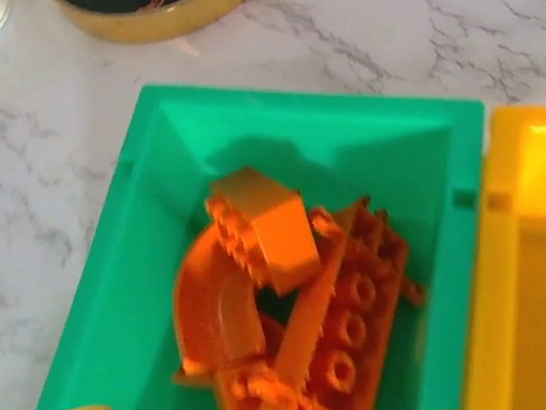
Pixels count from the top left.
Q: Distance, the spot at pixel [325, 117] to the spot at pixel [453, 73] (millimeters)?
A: 115
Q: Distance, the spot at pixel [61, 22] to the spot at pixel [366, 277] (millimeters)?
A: 255
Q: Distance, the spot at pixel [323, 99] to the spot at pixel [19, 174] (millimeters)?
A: 193
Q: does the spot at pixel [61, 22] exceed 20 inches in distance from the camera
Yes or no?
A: no
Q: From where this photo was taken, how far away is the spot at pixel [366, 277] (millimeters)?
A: 203
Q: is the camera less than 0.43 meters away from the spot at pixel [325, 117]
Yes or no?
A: yes
